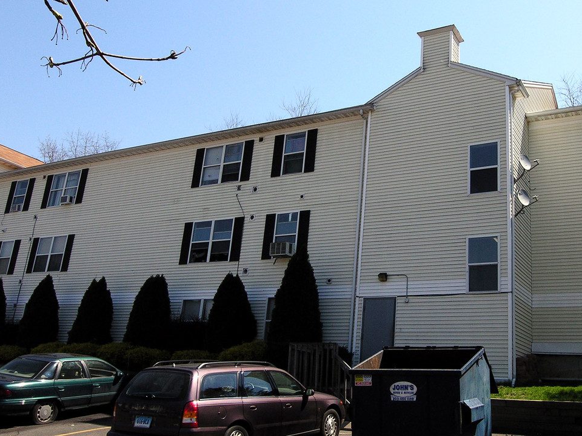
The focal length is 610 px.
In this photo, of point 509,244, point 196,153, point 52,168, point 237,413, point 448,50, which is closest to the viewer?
point 237,413

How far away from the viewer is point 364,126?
61.9 ft

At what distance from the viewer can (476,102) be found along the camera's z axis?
17.0 m

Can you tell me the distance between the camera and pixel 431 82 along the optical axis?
1799cm

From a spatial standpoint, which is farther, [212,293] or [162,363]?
[212,293]

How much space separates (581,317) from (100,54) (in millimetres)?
15045

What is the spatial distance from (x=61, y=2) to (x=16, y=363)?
34.7 feet

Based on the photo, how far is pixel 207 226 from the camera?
20.8m

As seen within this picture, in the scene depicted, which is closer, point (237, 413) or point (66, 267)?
point (237, 413)

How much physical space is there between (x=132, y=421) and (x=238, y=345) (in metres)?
8.50

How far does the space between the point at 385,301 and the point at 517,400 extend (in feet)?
18.5

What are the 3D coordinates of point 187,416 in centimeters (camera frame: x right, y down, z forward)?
(-139, 266, 820)

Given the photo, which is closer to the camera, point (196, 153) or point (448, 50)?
point (448, 50)

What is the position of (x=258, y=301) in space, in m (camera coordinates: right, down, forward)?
(-0.99, 2.59, 18.78)

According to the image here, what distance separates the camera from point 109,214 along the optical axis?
2350cm

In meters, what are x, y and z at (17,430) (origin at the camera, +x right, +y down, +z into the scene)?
(-5.02, 3.92, 11.48)

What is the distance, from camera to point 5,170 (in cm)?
2912

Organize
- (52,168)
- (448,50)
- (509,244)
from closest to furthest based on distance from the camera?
(509,244)
(448,50)
(52,168)

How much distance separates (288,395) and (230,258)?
407 inches

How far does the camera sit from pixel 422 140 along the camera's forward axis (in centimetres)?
1750

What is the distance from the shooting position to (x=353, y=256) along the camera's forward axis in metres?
17.5

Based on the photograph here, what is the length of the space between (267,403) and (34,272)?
18.2 m

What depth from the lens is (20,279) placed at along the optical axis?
24.9 metres
